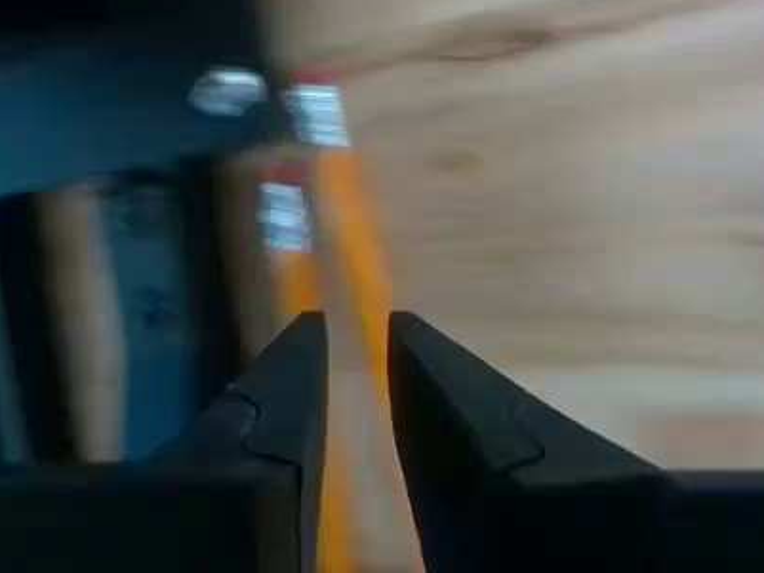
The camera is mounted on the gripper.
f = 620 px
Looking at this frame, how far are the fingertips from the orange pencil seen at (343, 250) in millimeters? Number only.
54
